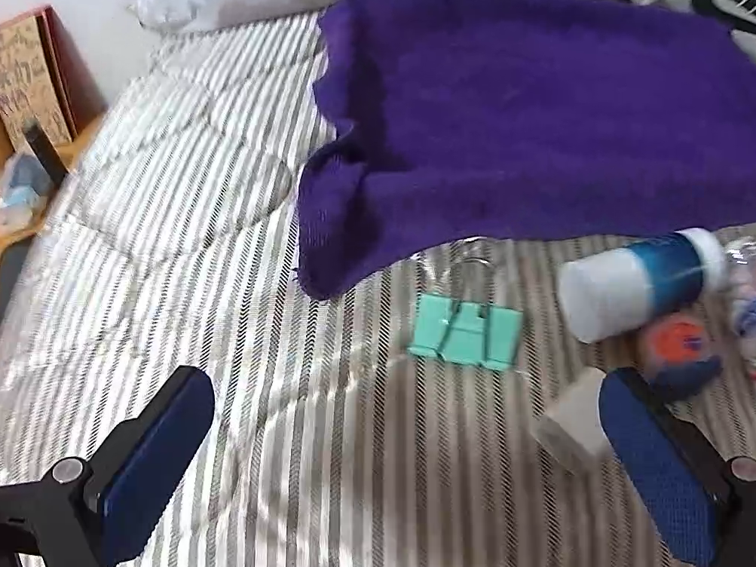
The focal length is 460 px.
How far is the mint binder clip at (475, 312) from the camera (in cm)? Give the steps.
True size ~ 4.3 cm
Endpoints: (419, 300), (521, 322)
Size in pixels = sqrt((521 - 419)**2 + (322 - 300)**2) = 104 px
Distance = focal length * true size / size in pixels = 460 * 4.3 / 104 = 19.0 cm
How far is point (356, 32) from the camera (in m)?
0.293
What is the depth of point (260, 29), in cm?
36.2
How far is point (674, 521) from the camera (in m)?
0.065
